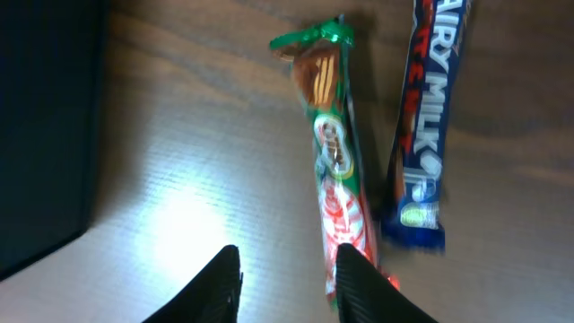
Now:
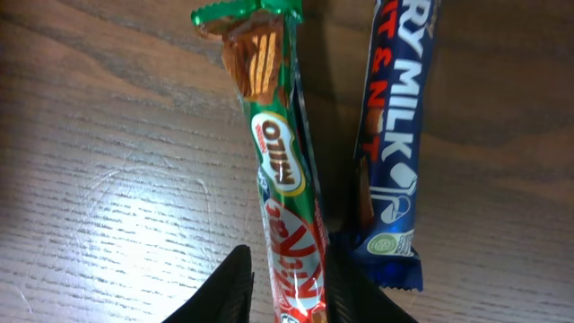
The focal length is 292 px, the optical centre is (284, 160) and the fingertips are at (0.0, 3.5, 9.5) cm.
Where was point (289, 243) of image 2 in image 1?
[340, 214]
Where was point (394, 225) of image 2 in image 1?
[422, 203]
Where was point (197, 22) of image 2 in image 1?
[273, 49]
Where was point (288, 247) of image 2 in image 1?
[339, 216]
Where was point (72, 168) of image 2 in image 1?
[173, 156]
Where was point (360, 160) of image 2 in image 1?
[397, 151]
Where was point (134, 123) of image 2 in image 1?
[220, 122]
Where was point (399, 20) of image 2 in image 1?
[430, 44]
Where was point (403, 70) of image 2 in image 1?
[432, 83]
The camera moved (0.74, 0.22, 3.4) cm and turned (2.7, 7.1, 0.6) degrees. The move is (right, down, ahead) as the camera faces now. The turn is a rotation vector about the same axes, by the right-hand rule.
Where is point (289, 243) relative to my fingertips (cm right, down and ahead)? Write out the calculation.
In image 1: (340, 214)
Lens distortion: small
Corrected for the turn = (340, 214) rotated by (-2.7, -7.1, -0.6) degrees = (304, 227)
Disparity in y = 227 − 243 = -16 px
Pixels from centre = 227 − 160 = 67 px
Depth = (focal length × move down − pixels from centre × move ahead) ÷ disparity = (292 × 0.22 − 67 × 3.4) ÷ (-16) = (64.24 − 227.8) ÷ (-16) = -163.56 ÷ (-16) = 10.2 cm
Right of the camera = (x − centre x) × depth ÷ focal length = (289 − 284) × 10.2 ÷ 292 = 0.2 cm
Down from the camera = (y − centre y) × depth ÷ focal length = (243 − 160) × 10.2 ÷ 292 = 2.9 cm
Offset = (right, down, depth) − fingertips = (0.2, 2.9, 10.2) − (0.0, 3.5, 9.5) = (0.2, -0.6, 0.7) cm
If I closed now, would that point be between the fingertips? maybe
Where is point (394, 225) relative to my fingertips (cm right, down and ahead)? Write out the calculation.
In image 1: (422, 203)
Lens distortion: small, but the point shifts too little to triangulate reliably
Estimated depth ≈ 9.9 cm
Right of the camera = (x − centre x) × depth ÷ focal length = (394 − 284) × 9.9 ÷ 292 = 3.7 cm
Down from the camera = (y − centre y) × depth ÷ focal length = (225 − 160) × 9.9 ÷ 292 = 2.2 cm
Offset = (right, down, depth) − fingertips = (3.7, 2.2, 9.9) − (0.0, 3.5, 9.5) = (3.7, -1.3, 0.4) cm
If I closed now, would that point be between the fingertips? maybe
